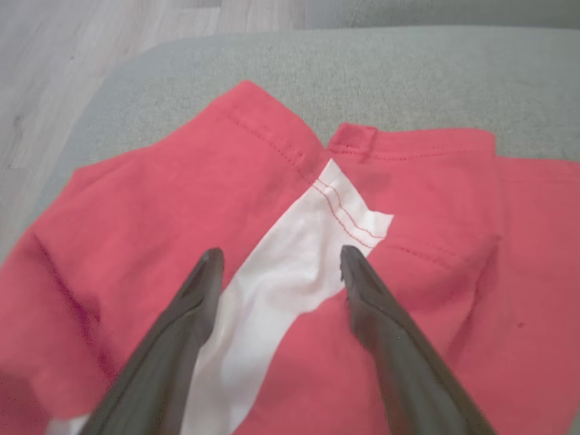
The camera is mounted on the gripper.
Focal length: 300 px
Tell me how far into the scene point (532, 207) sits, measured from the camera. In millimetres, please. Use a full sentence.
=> In camera coordinates, point (532, 207) has a depth of 140 mm.
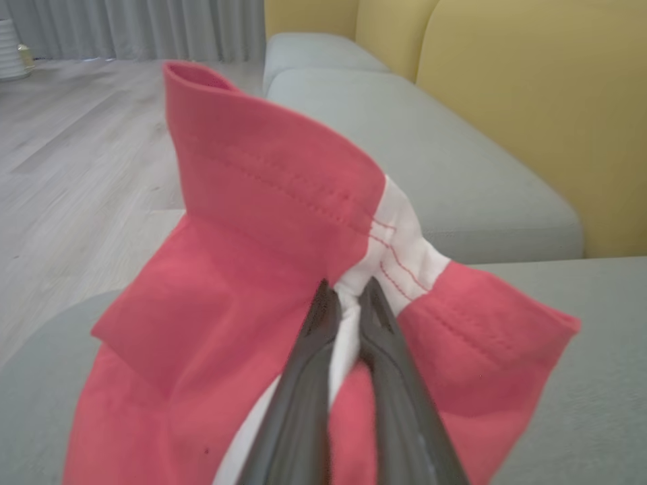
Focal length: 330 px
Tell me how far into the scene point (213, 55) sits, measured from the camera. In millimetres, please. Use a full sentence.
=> In camera coordinates, point (213, 55) has a depth of 3214 mm.
